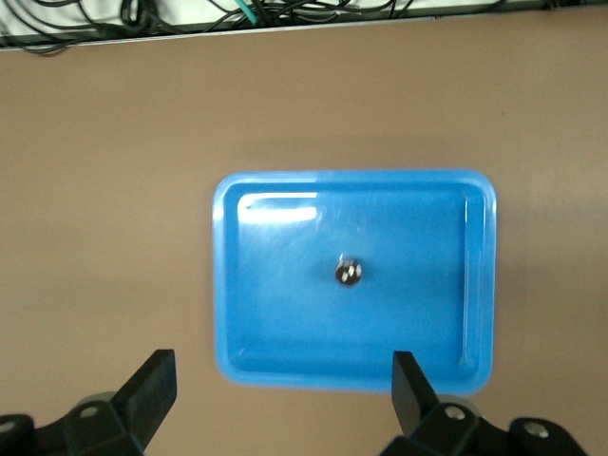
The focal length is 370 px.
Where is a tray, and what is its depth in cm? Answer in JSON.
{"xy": [256, 324], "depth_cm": 48.1}
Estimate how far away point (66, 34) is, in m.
0.493
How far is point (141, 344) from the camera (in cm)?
49.7
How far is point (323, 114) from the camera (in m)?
0.461
